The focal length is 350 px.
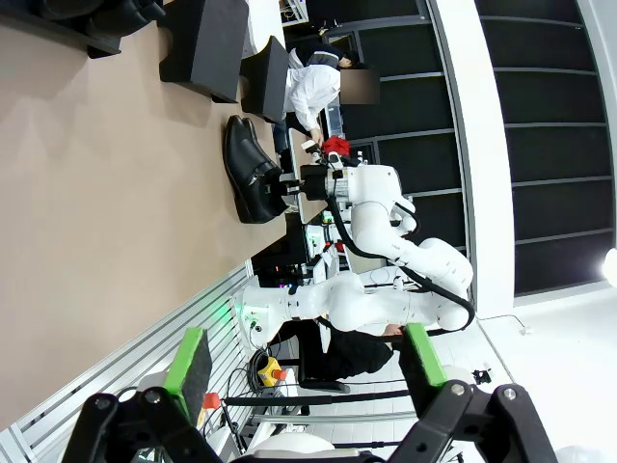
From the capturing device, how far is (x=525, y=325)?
3.405 metres

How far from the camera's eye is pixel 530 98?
3376 millimetres

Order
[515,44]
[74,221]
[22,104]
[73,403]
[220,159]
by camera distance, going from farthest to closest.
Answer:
[515,44]
[220,159]
[73,403]
[74,221]
[22,104]

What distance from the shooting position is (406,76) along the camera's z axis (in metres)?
3.925

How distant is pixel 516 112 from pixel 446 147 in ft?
3.299

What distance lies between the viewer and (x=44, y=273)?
0.294 meters

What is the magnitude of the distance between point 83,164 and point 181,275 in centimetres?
26.5

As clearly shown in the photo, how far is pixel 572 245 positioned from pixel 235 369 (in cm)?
453.4

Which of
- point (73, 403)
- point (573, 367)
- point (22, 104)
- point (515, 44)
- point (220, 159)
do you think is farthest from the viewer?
point (515, 44)

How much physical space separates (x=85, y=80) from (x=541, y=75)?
4622 millimetres

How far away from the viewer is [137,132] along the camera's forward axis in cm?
47.7

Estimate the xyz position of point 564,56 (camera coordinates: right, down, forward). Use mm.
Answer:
(3219, -2258, 3092)

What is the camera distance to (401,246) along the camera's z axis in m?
0.830

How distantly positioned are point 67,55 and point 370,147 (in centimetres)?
419.3

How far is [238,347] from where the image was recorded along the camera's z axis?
3.449 feet

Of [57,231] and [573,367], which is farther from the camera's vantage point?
[573,367]

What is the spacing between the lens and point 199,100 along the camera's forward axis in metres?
0.687

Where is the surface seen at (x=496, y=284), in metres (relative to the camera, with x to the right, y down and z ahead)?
(2.344, 0.583, 3.866)

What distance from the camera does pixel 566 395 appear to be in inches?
86.32

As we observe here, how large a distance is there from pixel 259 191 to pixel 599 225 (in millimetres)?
4796

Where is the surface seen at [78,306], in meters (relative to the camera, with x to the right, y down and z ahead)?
(-0.262, 0.079, 0.336)

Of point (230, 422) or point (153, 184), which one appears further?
point (230, 422)

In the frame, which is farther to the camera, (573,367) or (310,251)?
(573,367)
